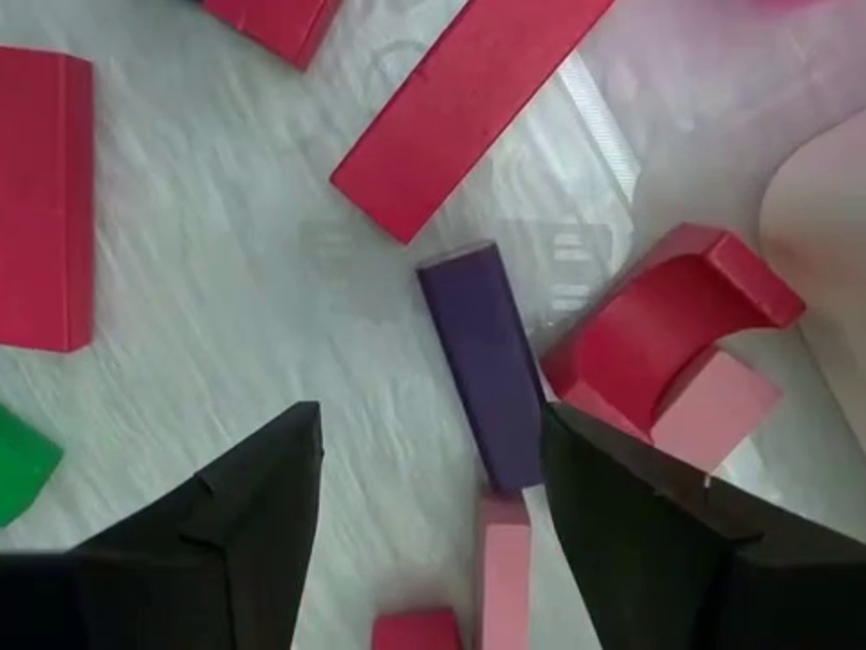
<question>If the wrist camera rolled 180 degrees about its lens axis, on which side of the red block at (33, 83) would the purple block at (466, 289) appear, right or left?</question>
<answer>Left</answer>
<question>Suppose the gripper picks items starting from the bottom of the frame and working up. Which of the purple block at (466, 289) or the red block at (33, 83) does it pick first?</question>
<answer>The purple block</answer>
<question>Suppose a pointer is wrongly resting on the red block at (33, 83) instead of the purple block at (466, 289). To fix it, should it slide left or right in the picture?</question>
<answer>Right</answer>
